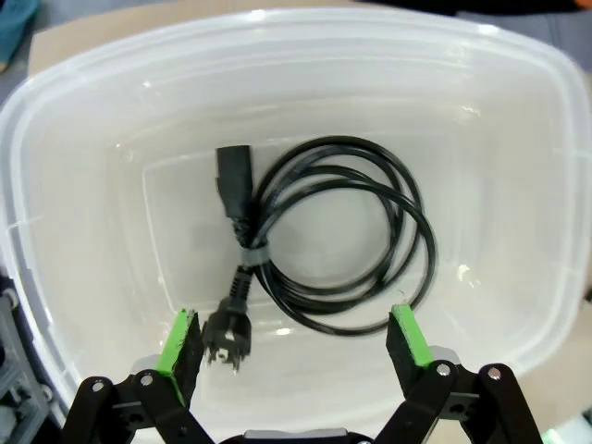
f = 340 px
[request] the depth at the spot at pixel [515, 189] (inches)? Tell me briefly.
[reply] Around 8.5 inches.
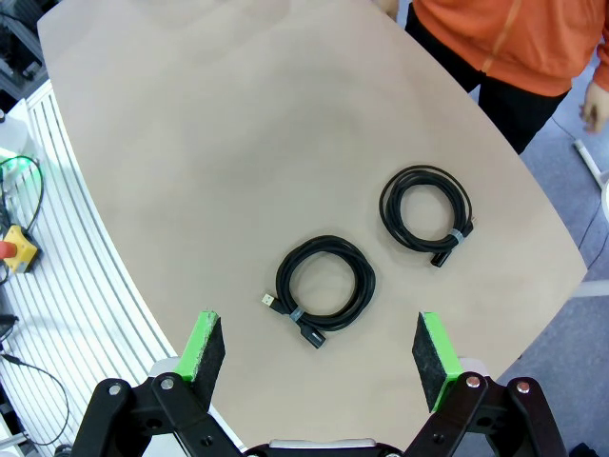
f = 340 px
[request] the depth at the spot at pixel [203, 149] (inches)? Tell me briefly.
[reply] Around 19.1 inches.
